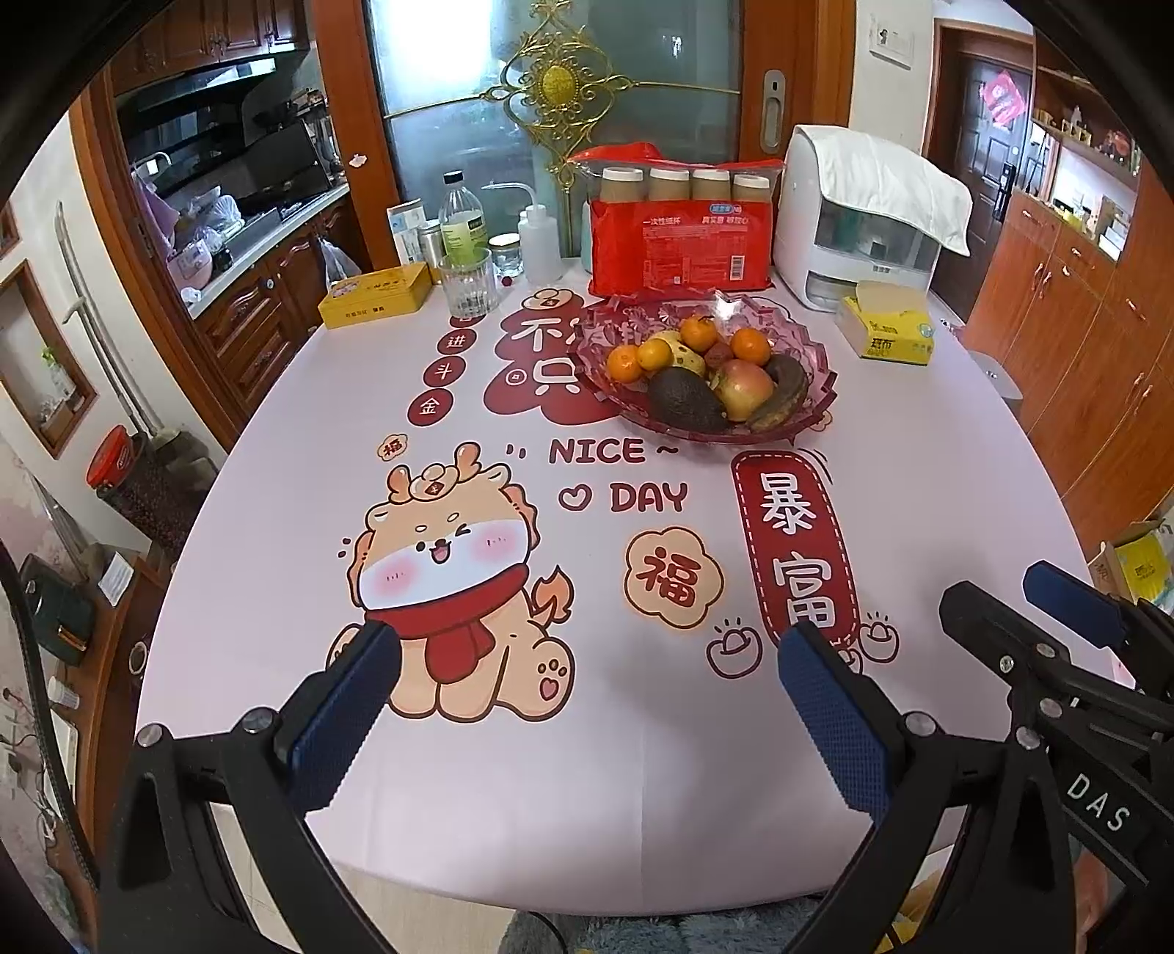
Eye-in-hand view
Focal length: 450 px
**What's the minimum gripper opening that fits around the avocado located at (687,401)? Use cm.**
7.4 cm

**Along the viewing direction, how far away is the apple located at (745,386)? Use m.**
0.404 m

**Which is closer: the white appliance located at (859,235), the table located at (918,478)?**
The table

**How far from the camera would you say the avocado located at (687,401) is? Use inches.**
15.6 in

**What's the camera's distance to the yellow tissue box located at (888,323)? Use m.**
0.494 m

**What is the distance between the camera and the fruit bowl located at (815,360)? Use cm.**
42.5 cm

